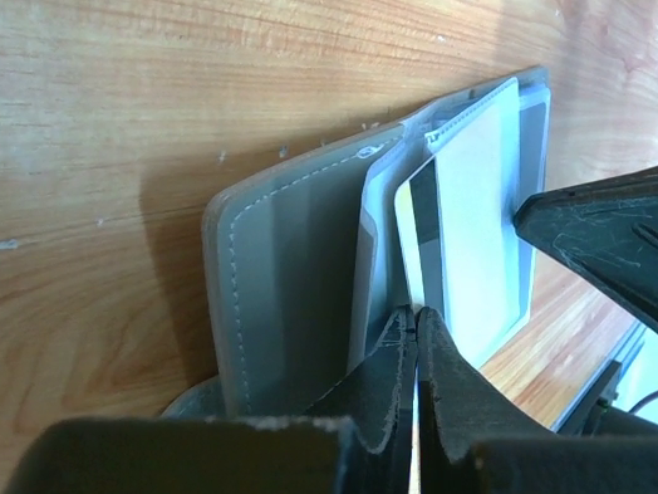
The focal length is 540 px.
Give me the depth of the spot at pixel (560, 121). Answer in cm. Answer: 22.4 centimetres.
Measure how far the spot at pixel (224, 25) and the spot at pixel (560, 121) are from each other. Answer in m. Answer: 0.175 metres.
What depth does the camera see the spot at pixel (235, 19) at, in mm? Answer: 97 millimetres.
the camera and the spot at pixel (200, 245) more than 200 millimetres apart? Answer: Nope.
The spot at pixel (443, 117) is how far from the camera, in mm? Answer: 142 millimetres.
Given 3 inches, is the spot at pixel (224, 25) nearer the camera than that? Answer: Nope.
